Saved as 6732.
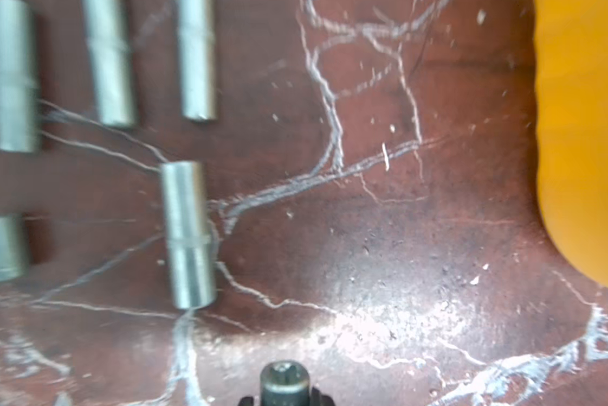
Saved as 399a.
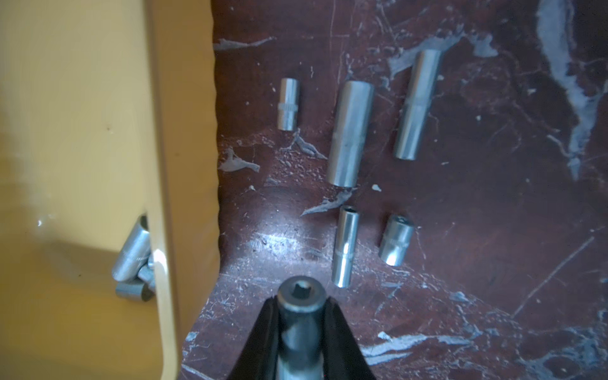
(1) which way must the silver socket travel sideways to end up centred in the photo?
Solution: Left
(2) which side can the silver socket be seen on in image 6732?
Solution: Left
